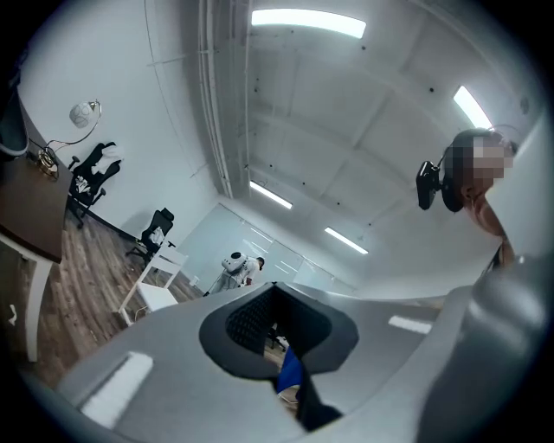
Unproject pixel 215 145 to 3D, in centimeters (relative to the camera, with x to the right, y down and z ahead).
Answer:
(-124.7, -157.8, 249.5)

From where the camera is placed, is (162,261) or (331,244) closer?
(162,261)

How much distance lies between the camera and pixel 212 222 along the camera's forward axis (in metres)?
3.865

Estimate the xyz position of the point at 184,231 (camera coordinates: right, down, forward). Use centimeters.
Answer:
(-266.0, 39.0, 353.2)

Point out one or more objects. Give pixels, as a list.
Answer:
- white chair (154, 279)

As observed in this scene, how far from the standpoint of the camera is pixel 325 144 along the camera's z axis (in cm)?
233.8

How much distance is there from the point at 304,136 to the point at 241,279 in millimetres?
3038

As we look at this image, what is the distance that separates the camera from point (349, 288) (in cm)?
343.7

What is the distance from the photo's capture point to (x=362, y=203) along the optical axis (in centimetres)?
287.7

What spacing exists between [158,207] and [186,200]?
78.4 centimetres

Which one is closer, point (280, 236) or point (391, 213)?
point (391, 213)

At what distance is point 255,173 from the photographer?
3.883 metres

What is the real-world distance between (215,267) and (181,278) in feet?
3.093

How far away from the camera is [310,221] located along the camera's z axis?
4.298 metres

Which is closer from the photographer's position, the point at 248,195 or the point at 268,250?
the point at 268,250

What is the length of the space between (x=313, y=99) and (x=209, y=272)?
14.950ft

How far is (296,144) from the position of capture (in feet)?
8.819

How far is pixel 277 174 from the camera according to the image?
3.652 metres
